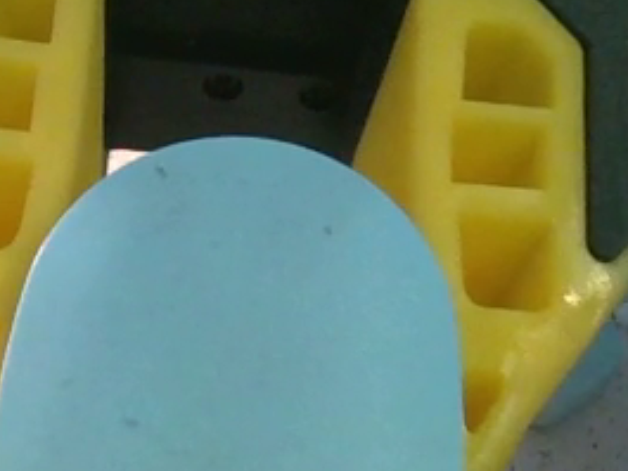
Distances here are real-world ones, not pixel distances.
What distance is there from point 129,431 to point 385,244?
0.091ft

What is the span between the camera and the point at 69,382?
0.076m

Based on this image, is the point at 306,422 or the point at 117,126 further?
the point at 117,126

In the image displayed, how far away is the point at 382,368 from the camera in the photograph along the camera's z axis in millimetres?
80

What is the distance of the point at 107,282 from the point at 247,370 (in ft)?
0.047

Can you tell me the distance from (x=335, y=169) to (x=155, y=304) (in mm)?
21

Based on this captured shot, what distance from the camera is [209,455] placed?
0.074 meters

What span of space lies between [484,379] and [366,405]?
0.87 inches

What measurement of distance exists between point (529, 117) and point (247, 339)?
0.045 meters

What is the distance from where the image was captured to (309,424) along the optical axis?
7.6cm

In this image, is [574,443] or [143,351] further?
[574,443]

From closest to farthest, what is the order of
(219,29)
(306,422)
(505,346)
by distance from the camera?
1. (306,422)
2. (505,346)
3. (219,29)

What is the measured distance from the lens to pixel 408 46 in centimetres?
10.8

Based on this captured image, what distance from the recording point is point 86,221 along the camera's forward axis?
0.082 metres

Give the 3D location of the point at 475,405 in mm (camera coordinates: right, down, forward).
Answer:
(16, 17, 96)

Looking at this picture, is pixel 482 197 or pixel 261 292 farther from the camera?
pixel 482 197

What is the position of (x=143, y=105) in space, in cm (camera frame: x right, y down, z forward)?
(-2.8, -2.1, 14.7)

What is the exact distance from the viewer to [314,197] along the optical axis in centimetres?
8.5

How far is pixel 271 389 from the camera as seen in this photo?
0.077 meters

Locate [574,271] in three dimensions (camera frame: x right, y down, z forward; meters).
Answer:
(0.027, 0.004, 0.101)

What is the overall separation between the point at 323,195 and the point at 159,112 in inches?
2.75

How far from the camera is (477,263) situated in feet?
0.344

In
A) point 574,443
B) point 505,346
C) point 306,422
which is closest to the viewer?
point 306,422
